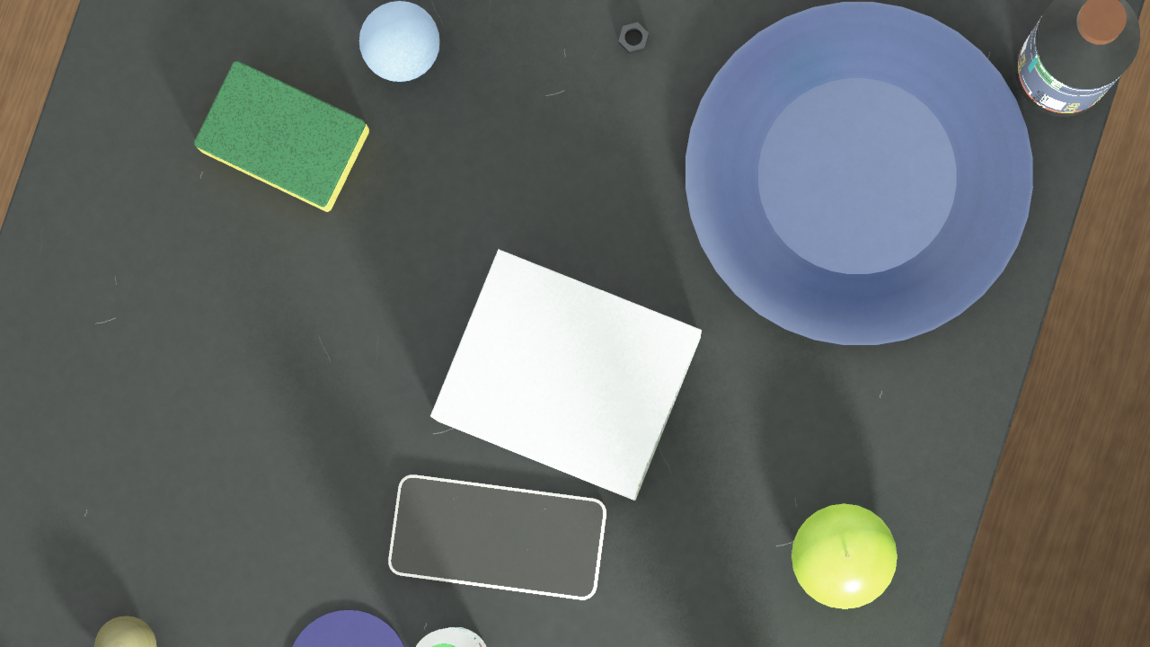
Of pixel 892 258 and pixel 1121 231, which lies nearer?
pixel 892 258

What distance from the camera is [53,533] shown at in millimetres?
1956

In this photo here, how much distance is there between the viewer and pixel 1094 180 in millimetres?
2746

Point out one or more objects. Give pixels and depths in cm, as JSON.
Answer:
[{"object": "phone", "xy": [497, 536], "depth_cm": 193.7}, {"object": "sponge", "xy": [281, 136], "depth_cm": 194.5}]

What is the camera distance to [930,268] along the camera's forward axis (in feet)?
6.377

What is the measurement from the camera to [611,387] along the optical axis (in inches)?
74.24

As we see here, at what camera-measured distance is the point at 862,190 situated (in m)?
1.955

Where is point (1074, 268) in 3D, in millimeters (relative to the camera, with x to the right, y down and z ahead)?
(495, -55, 2738)

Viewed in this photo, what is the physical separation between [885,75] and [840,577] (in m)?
0.362

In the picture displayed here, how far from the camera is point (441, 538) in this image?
1938 mm

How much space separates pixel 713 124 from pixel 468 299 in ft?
0.700

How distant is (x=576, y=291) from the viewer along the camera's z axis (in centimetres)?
189.3

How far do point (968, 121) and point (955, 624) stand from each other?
0.881m

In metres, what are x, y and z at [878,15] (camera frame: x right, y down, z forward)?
(0.214, -0.217, 1.952)

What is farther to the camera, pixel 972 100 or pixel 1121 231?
pixel 1121 231

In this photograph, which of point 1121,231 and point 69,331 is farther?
point 1121,231

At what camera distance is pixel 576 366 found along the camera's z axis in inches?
74.33

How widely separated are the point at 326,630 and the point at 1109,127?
115.1cm
